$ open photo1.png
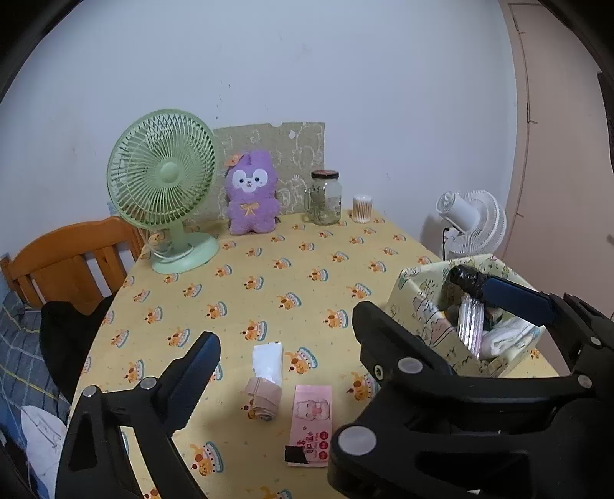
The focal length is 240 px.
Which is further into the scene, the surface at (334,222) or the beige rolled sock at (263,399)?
the surface at (334,222)
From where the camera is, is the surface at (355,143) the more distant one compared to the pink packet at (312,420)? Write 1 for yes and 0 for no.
1
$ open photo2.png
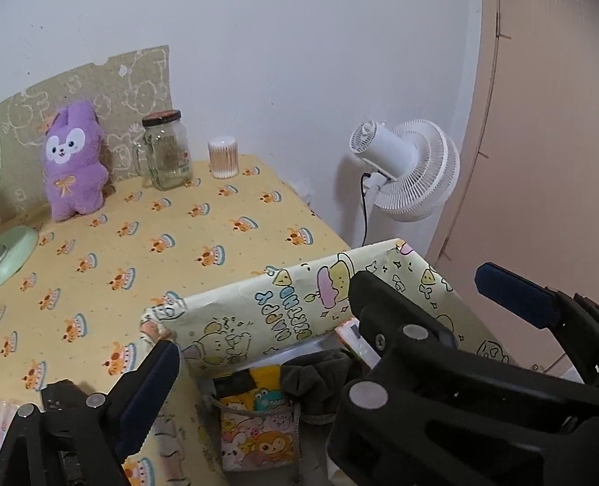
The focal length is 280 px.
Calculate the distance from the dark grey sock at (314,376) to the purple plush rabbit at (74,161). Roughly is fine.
approximately 0.50 m
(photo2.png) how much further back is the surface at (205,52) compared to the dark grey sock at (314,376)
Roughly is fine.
approximately 0.29 m
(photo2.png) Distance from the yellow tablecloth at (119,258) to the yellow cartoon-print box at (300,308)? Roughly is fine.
approximately 0.27 m
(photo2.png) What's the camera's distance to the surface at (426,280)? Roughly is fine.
approximately 0.18 m
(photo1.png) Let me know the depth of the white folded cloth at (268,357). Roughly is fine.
approximately 0.26 m
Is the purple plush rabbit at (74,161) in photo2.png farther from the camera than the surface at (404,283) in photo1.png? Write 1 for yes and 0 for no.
1
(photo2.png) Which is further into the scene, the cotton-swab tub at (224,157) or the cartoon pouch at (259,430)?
the cotton-swab tub
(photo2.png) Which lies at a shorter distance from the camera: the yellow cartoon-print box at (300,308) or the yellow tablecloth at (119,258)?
the yellow cartoon-print box
